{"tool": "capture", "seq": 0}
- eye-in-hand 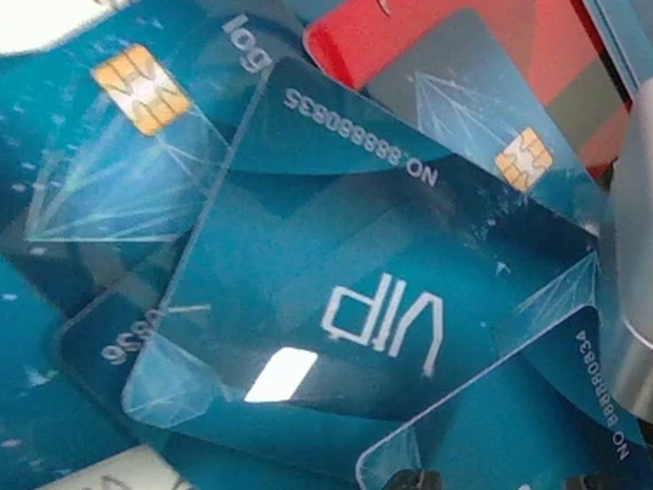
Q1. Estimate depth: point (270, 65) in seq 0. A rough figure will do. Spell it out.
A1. Twelve centimetres.

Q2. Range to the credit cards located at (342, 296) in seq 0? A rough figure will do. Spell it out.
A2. Eleven centimetres.

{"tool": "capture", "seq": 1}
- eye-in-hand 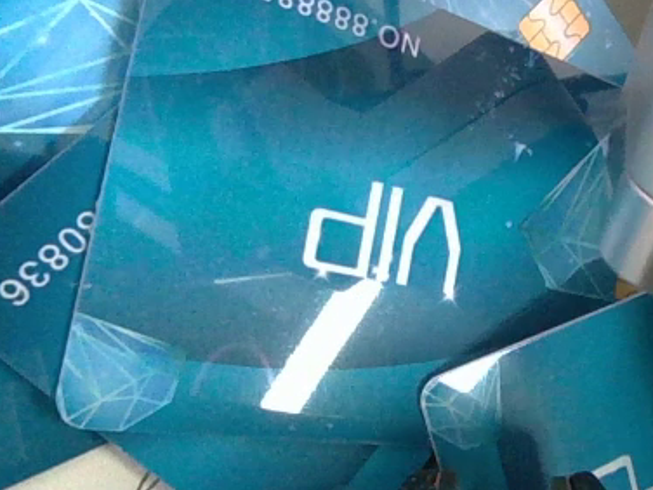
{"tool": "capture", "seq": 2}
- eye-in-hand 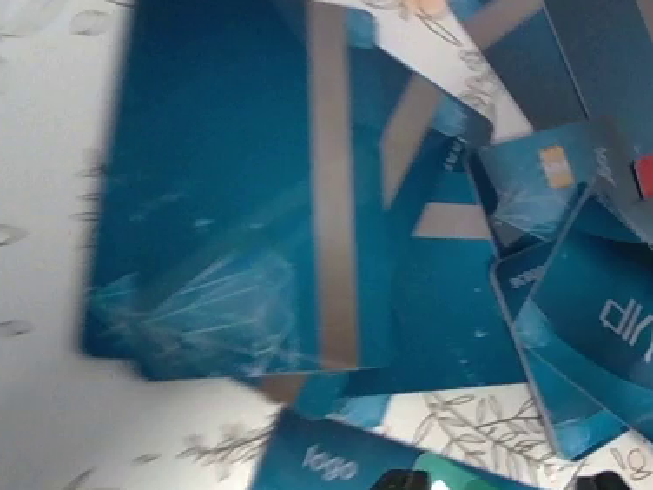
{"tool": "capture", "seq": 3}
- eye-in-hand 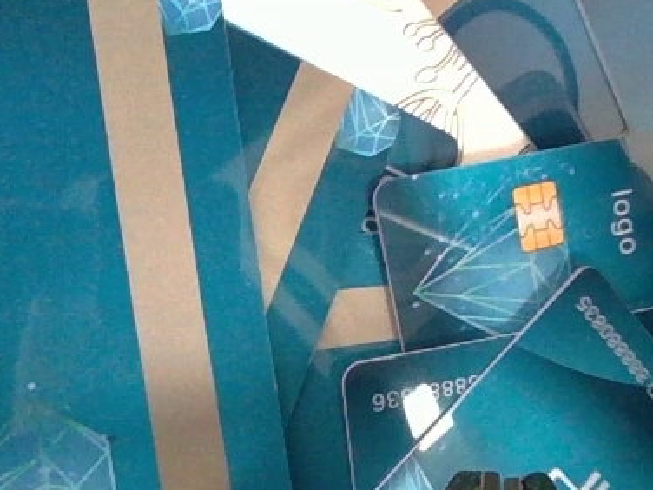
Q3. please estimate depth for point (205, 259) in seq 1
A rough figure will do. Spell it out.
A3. Nine centimetres.

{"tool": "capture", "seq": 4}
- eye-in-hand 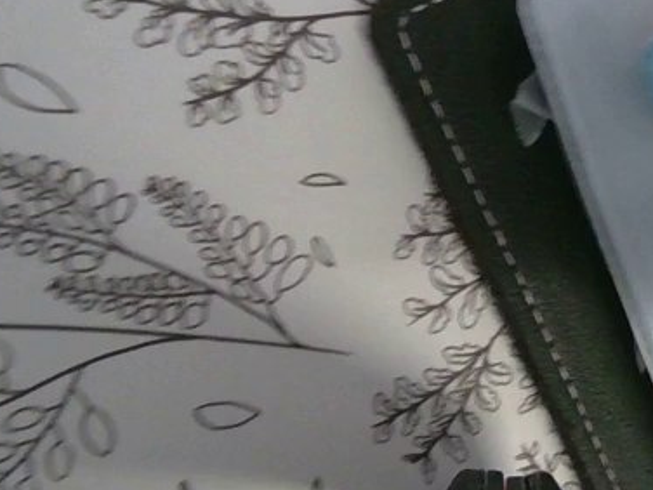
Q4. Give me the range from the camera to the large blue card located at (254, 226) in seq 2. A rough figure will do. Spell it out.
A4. Seventeen centimetres.

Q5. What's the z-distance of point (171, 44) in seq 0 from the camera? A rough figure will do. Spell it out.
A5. Twelve centimetres.

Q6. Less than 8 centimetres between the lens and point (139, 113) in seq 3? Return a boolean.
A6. False

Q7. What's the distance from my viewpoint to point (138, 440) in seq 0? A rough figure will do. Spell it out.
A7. Eleven centimetres.

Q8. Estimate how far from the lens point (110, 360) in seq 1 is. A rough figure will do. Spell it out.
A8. Eight centimetres.

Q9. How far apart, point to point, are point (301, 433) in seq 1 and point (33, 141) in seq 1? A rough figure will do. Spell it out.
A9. Four centimetres.

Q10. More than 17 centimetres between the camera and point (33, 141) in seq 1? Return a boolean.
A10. False

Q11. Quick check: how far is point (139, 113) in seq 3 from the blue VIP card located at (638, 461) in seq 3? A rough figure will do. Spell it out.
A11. Ten centimetres.

